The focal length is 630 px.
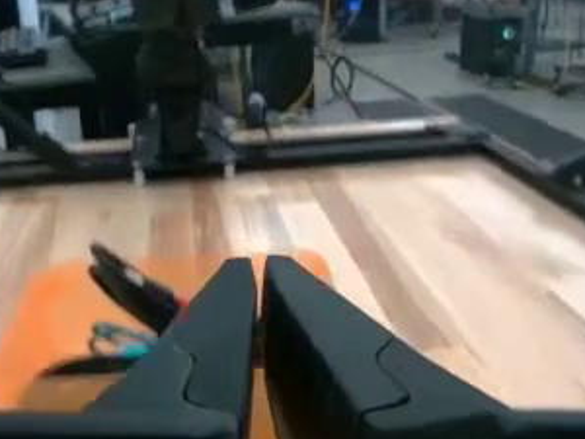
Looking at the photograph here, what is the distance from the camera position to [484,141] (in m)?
0.838

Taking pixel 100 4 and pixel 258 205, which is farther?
pixel 258 205

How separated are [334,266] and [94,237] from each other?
23.3 centimetres

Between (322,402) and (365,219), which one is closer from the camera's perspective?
(322,402)

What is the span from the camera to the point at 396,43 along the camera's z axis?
16.727 feet

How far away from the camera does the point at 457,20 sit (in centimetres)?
497.3

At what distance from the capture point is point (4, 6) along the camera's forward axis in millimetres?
1802

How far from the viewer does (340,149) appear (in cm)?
81.3

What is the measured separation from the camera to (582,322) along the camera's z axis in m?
0.480

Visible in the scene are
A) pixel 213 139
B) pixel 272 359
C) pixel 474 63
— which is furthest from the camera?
pixel 474 63

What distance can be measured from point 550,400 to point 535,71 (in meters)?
4.925

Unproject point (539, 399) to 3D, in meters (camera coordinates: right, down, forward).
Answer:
(0.141, 0.104, 0.405)

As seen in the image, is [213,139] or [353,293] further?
[213,139]

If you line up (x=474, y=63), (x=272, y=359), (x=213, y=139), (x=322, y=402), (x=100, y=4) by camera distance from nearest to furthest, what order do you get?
(x=322, y=402) < (x=272, y=359) < (x=100, y=4) < (x=213, y=139) < (x=474, y=63)

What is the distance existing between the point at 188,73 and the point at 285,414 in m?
0.653

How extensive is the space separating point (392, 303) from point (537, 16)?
4965 mm

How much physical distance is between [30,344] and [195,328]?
311 millimetres

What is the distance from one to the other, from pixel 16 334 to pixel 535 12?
5191 mm

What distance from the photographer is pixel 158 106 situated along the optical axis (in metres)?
0.732

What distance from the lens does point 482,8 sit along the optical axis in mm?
4822

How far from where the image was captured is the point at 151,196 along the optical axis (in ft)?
2.320

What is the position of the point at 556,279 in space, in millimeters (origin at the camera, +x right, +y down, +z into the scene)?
(204, 46, 539)

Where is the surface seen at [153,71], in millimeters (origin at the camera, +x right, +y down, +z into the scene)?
(-157, -166, 693)
